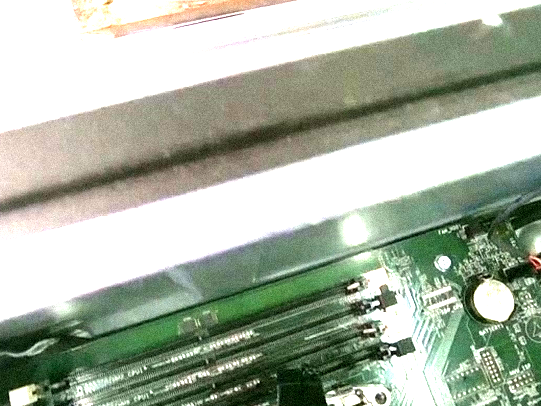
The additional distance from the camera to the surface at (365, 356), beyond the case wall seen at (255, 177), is 13.5 centimetres.
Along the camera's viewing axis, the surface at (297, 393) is 12.3 centimetres out.
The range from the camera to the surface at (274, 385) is 17.4 centimetres.
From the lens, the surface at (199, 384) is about 17.2 centimetres away.
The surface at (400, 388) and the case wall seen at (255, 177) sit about 17.0 centimetres from each other.
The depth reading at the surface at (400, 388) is 17.9 centimetres.
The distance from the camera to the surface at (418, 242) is 20.0 centimetres.
